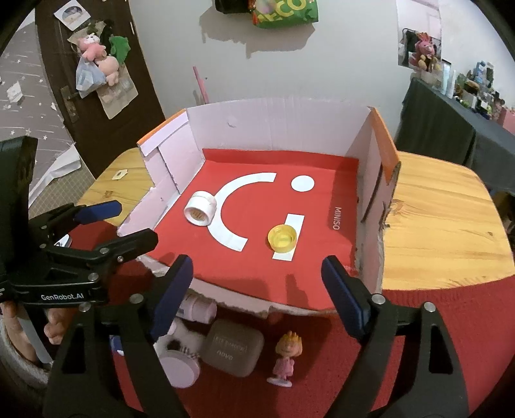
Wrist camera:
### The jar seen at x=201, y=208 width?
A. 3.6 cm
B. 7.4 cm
A.

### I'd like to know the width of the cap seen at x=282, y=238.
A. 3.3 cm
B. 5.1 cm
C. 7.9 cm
A.

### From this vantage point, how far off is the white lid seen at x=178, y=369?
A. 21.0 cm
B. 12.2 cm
B.

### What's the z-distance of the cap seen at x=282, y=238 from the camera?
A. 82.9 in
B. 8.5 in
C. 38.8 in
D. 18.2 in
B.

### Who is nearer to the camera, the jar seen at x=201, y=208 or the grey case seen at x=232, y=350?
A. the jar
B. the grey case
B.

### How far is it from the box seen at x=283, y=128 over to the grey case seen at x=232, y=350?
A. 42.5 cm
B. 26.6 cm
B.

